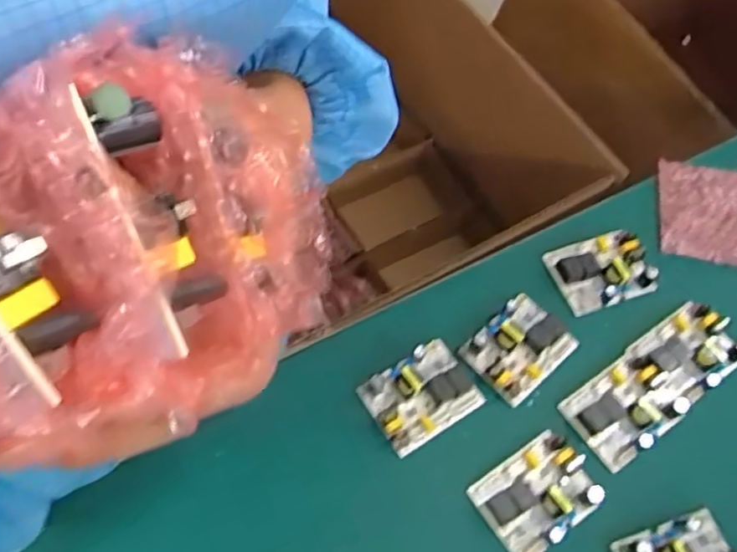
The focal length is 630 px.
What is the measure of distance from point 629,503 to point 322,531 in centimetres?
24.2

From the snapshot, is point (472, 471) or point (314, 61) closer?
point (314, 61)

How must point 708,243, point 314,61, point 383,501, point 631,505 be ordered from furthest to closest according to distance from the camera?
point 708,243 > point 383,501 > point 631,505 > point 314,61

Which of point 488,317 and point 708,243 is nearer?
point 488,317

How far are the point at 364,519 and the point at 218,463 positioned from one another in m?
0.134

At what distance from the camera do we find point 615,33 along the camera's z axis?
0.875m

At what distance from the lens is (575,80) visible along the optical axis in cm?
90.4

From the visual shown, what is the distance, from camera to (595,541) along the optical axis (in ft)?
1.536

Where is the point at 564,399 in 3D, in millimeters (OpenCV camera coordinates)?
(157, 99, 511)

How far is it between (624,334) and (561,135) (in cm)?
24.2

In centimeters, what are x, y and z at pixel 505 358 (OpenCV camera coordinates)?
(11.1, 6.7, 51.7)

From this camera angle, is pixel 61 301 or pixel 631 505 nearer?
pixel 61 301

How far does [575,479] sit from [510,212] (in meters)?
0.430

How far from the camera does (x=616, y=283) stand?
21.64 inches

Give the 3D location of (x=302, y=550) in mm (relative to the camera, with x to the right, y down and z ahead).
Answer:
(-55, 230, 528)

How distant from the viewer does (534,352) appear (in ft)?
1.709

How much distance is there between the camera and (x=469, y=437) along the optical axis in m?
0.511

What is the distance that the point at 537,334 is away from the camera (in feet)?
1.706

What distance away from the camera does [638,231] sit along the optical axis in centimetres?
60.0

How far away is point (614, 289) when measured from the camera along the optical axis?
539 millimetres

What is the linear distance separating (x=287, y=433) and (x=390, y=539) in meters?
0.121

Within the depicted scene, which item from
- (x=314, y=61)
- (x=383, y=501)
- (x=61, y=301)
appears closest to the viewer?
(x=61, y=301)

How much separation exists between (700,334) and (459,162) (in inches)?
16.97
